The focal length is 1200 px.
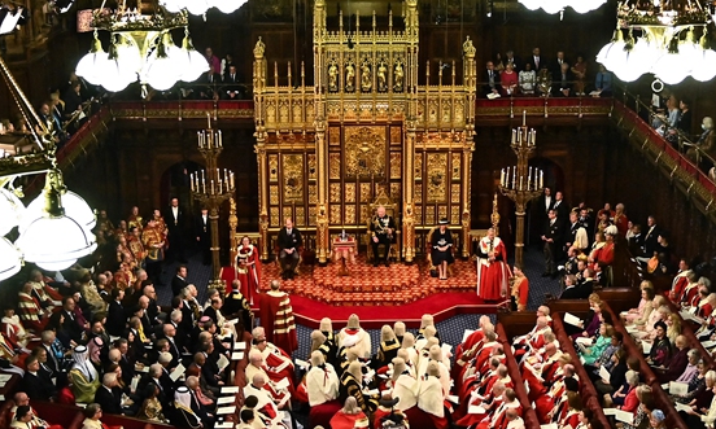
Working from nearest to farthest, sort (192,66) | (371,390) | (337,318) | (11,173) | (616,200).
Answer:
(11,173), (192,66), (371,390), (337,318), (616,200)

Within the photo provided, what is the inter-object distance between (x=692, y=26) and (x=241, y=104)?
14209 millimetres

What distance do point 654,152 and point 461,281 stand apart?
4131 mm

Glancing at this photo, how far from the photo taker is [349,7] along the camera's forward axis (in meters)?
26.2

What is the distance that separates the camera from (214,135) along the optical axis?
72.7 feet

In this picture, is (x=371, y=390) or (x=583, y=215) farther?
(x=583, y=215)

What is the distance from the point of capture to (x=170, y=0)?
1224cm

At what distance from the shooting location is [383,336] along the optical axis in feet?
54.7

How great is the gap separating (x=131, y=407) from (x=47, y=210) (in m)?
9.94

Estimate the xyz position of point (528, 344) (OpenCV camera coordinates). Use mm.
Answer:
(2454, 1861, 17214)

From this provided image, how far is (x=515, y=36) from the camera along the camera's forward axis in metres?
26.2

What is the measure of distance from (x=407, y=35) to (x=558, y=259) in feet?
16.8

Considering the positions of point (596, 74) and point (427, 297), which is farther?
point (596, 74)

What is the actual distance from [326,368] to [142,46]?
26.3 feet

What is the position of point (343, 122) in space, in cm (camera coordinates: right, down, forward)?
(-28, -173, 2246)

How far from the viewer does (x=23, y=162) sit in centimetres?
518

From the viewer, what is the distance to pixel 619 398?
15294 mm

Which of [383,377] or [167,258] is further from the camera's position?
[167,258]

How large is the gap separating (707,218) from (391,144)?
6596 millimetres

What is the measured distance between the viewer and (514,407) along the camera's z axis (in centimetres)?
1475

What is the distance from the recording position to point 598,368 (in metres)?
16.2

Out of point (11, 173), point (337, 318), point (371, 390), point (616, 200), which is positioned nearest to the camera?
point (11, 173)

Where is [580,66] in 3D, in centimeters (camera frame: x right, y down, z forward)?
(469, -312, 2508)
